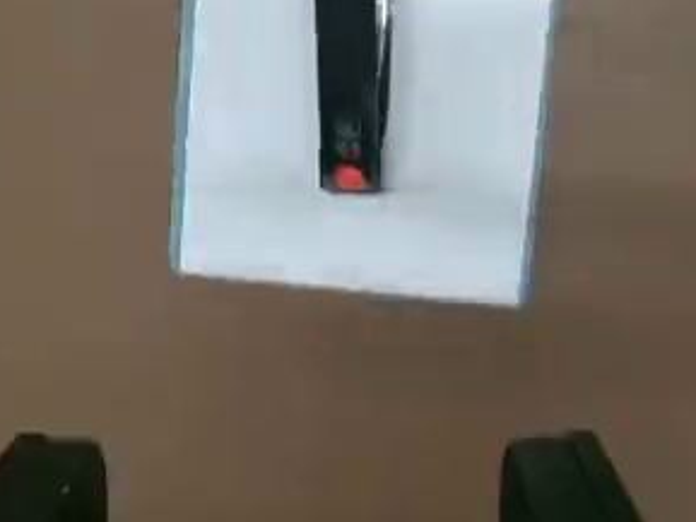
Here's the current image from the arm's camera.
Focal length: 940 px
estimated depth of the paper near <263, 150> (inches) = 22.3
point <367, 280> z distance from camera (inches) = 22.8
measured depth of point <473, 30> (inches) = 21.1
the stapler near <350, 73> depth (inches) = 19.8
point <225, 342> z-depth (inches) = 23.6
